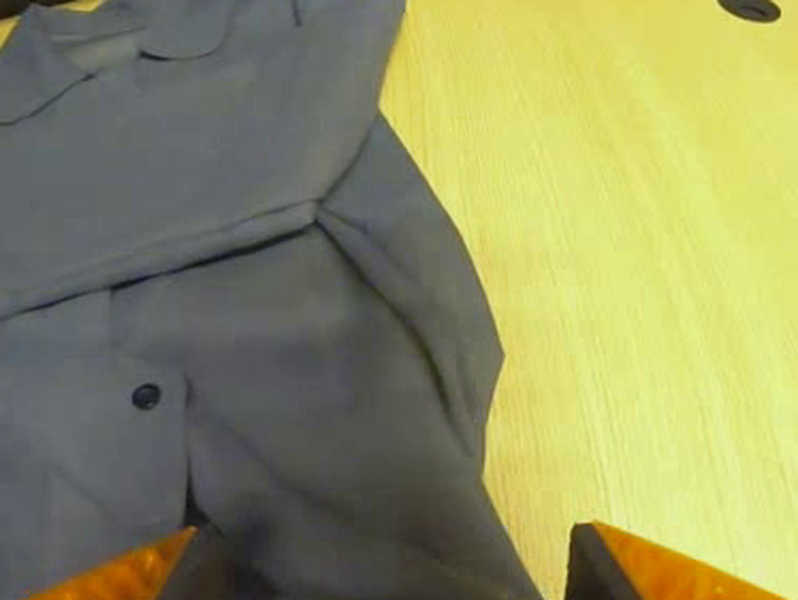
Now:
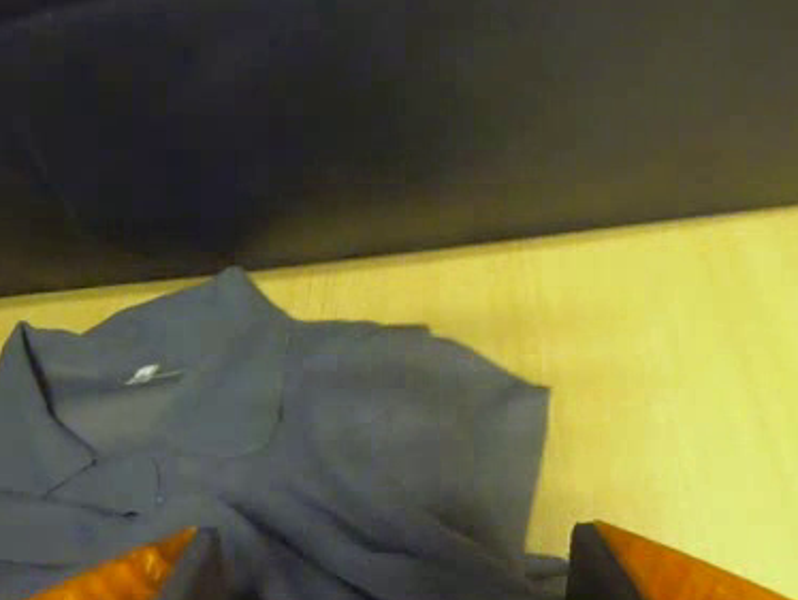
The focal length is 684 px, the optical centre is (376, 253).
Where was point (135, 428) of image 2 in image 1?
[123, 56]
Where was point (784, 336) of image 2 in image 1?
out of view
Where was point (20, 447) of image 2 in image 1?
[32, 80]
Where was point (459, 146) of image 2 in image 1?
out of view
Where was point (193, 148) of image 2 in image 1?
out of view
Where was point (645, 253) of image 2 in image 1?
out of view
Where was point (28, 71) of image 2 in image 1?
out of view
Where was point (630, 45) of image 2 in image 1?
out of view
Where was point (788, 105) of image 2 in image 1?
out of view
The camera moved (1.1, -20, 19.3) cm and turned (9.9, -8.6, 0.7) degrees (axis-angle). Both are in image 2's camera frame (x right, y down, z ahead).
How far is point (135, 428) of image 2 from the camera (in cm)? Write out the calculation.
In image 1: (123, 56)
Lens distortion: too large to triangulate
Depth by eye: about 36.3 cm
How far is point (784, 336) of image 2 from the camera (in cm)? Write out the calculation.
In image 1: out of view, so can't triangulate
Depth by eye: about 31.6 cm
